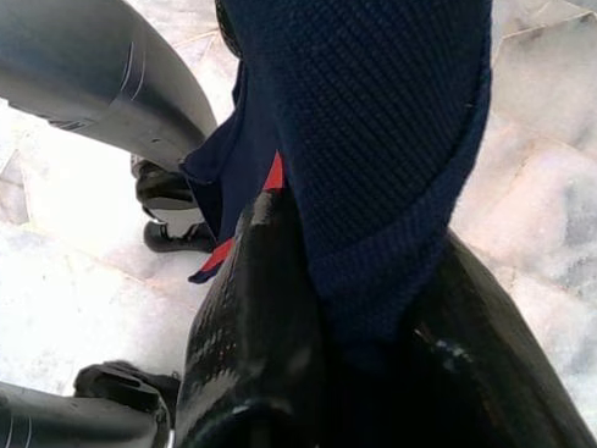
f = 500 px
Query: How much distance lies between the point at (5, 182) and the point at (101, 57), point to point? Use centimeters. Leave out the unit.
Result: 67.1
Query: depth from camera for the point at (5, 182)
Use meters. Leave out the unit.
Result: 0.813
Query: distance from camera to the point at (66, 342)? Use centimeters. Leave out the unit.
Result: 73.5
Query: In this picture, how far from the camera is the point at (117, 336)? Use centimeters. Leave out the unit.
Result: 74.3
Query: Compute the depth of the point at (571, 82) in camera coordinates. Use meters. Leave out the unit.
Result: 0.924
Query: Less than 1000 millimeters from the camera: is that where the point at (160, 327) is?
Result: yes
